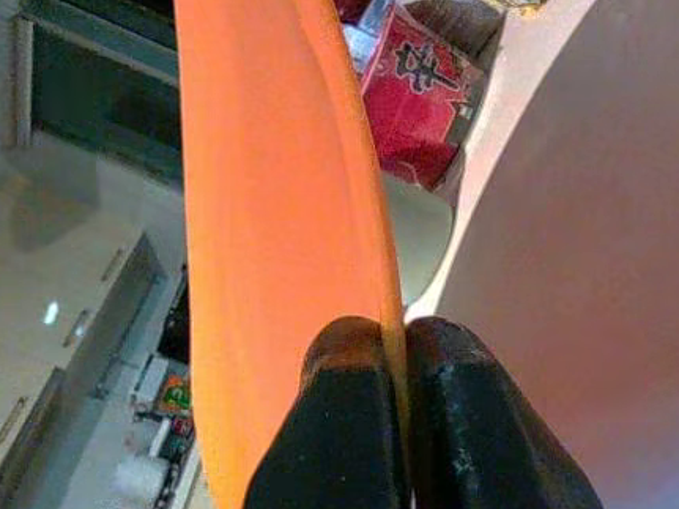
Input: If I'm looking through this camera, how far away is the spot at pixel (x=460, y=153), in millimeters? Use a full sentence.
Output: The z-distance from the camera to the spot at pixel (x=460, y=153) is 446 millimeters.
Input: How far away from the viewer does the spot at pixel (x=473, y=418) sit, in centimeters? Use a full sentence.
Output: In this image, the depth of the spot at pixel (x=473, y=418) is roughly 6.7 centimeters.
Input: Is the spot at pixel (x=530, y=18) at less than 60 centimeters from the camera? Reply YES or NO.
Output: YES.
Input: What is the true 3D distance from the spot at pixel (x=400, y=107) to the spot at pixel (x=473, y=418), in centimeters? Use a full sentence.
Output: distance from the spot at pixel (x=400, y=107) to the spot at pixel (x=473, y=418) is roughly 38.6 centimeters
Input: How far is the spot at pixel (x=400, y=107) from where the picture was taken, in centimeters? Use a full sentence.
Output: The camera is separated from the spot at pixel (x=400, y=107) by 43.4 centimeters.
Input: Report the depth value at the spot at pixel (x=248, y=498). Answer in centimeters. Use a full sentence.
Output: The spot at pixel (x=248, y=498) has a depth from the camera of 6.3 centimeters.
